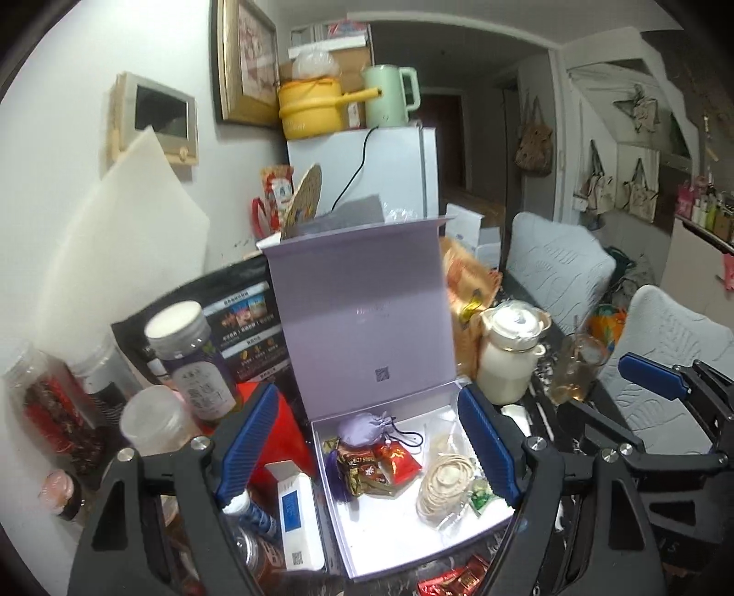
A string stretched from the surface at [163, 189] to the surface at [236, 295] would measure 0.244 m.
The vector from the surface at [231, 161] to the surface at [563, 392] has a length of 0.874 m.
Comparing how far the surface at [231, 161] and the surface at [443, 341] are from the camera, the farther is the surface at [231, 161].
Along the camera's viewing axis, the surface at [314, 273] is 0.331 m out.
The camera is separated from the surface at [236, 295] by 0.302 m.
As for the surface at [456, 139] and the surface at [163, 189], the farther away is the surface at [456, 139].
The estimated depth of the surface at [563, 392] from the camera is 0.362 m.
